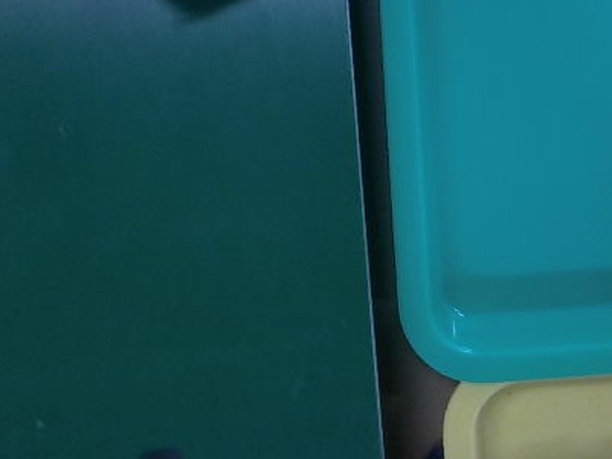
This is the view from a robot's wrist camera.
### Check whether the distance from the camera to the point at (574, 270) exceeds 0.1 metres. Return JSON.
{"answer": true}

### Tell me how far into the scene the point at (20, 101) sits, measured from the camera. (in m) Return JSON.
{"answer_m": 0.260}

### the depth at the point at (293, 174)? (in m) Return JSON.
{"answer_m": 0.262}

### Need depth of the point at (205, 278) from the camera. (in m) Return JSON.
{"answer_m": 0.268}

### At what distance from the camera does the point at (107, 136) appear? (in m) Return JSON.
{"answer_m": 0.262}

### Could you tell me how far apart the point at (107, 136) and the point at (574, 270) really are? (in m) Return JSON.
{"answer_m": 0.219}

### So how far away from us is the point at (508, 217) in this picture? (in m) Return JSON.
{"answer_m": 0.331}

### how far apart the point at (205, 278) and the point at (508, 217)
(in m) Return JSON.
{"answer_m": 0.149}

